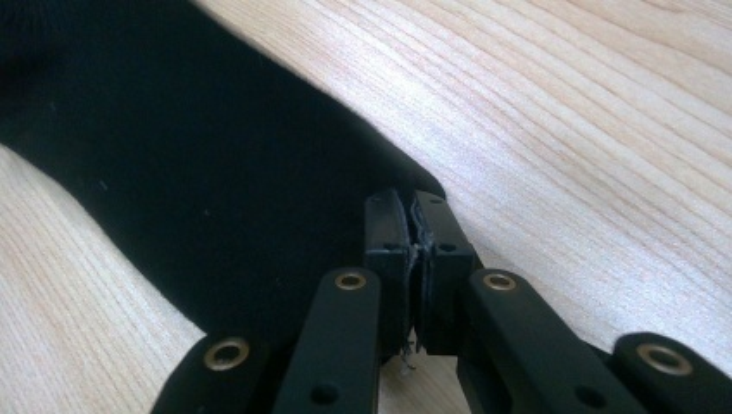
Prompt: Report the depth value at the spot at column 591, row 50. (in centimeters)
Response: 13.5 centimeters.

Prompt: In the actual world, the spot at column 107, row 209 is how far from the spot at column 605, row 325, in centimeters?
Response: 15.4 centimeters.

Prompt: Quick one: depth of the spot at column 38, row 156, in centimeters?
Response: 13.8 centimeters.

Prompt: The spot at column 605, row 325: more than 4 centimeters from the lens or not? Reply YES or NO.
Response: YES.

